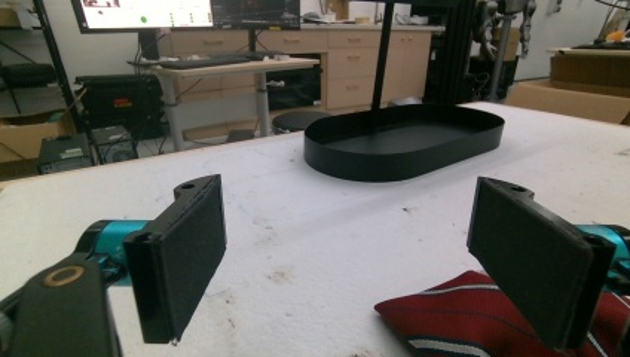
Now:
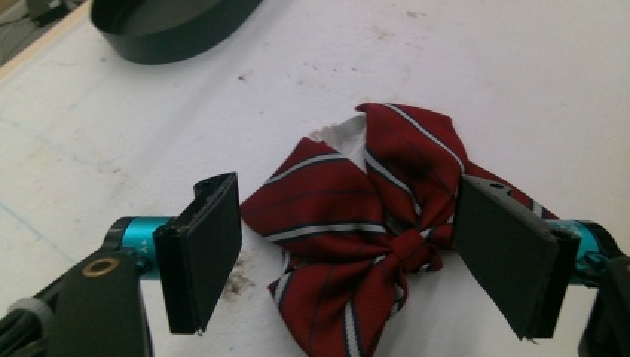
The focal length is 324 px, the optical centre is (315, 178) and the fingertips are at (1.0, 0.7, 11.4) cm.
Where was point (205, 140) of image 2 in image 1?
[357, 239]
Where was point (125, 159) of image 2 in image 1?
[280, 223]
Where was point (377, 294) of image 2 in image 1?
out of view
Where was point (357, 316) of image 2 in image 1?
out of view
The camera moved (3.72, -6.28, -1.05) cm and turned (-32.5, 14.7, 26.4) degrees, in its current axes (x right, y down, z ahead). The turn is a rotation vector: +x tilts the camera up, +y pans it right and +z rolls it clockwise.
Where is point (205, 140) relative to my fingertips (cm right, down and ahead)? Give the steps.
Match in image 1: (357, 239)
Lens distortion: small
Without the rotation = (357, 239) rotated by (32.5, -14.7, -26.4) degrees = (253, 47)
Parallax in y = 47 - 140 = -93 px
Pixels from centre = 47 - 178 = -131 px
Depth = (focal length × move down - pixels from centre × move ahead) / parallax = (324 × (-6.28) - (-131) × (-1.05)) / (-93) = (-2034.72 - 137.55) / (-93) = -2172.27 / (-93) = 23.4 cm
Right of the camera = (x - centre x) × depth / focal length = (205 - 315) × 23.4 / 324 = -7.9 cm
Down from the camera = (y - centre y) × depth / focal length = (140 - 178) × 23.4 / 324 = -2.7 cm
From the fingertips = (right, down, depth) - fingertips = (-7.9, -2.7, 23.4) - (1.0, 0.7, 11.4) = (-8.9, -3.4, 12.0) cm
Between the fingers? no
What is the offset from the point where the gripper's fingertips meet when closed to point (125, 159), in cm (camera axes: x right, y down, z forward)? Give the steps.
Match in image 1: (280, 223)
Lens distortion: small
Without the rotation = (280, 223) rotated by (32.5, -14.7, -26.4) degrees = (168, 68)
Parallax in y = 68 - 159 = -91 px
Pixels from centre = 68 - 178 = -110 px
Depth = (focal length × move down - pixels from centre × move ahead) / parallax = (324 × (-6.28) - (-110) × (-1.05)) / (-91) = (-2034.72 - 115.5) / (-91) = -2150.22 / (-91) = 23.6 cm
Right of the camera ≈ -14.0 cm
Down from the camera ≈ -1.4 cm
From the fingertips = (right, down, depth) - fingertips = (-14.0, -1.4, 23.6) - (1.0, 0.7, 11.4) = (-15.0, -2.1, 12.2) cm
Between the fingers? no
